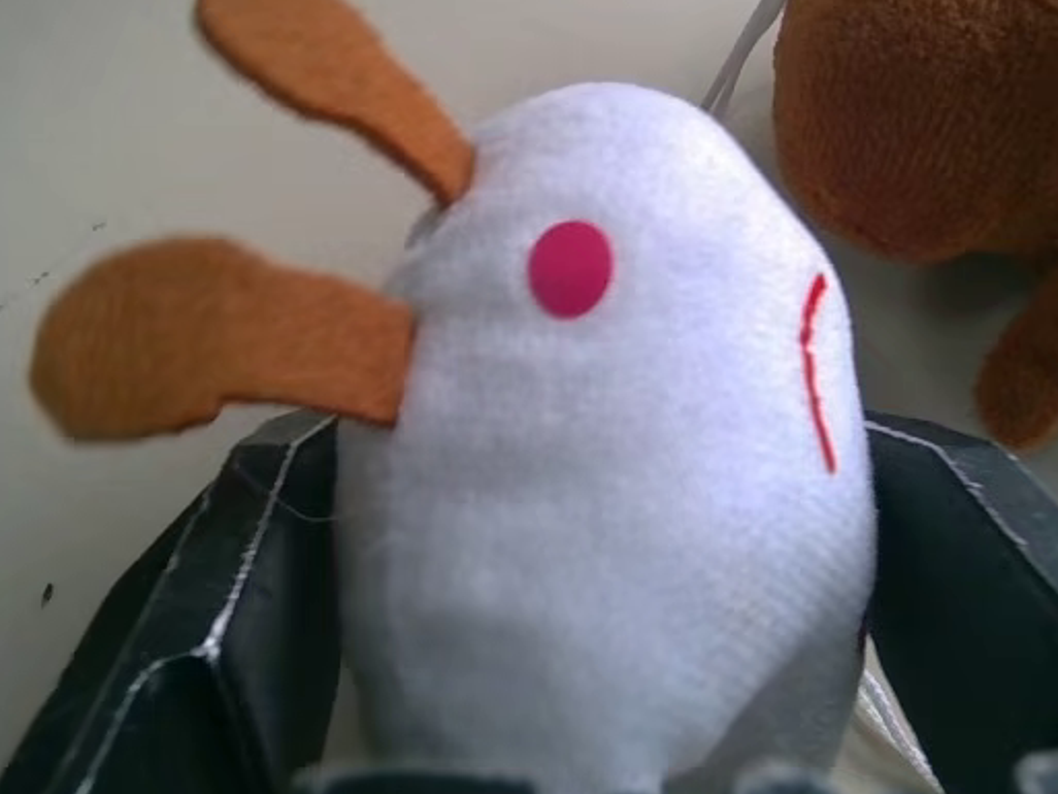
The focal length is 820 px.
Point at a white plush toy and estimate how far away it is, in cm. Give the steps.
Position in the image: (607, 524)
Edge pixels: (98, 264), (872, 560)
Size in the image = sqrt((872 - 98)^2 + (560 - 264)^2) = 829 px
Physical size ≈ 6.9 cm
Depth = focal length * physical size / size in the image = 820 * 6.9 / 829 = 6.8 cm
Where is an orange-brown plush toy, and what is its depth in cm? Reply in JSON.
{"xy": [986, 48], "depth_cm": 10.4}
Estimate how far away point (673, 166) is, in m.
0.077
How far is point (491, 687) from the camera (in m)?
0.063
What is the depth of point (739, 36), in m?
0.144
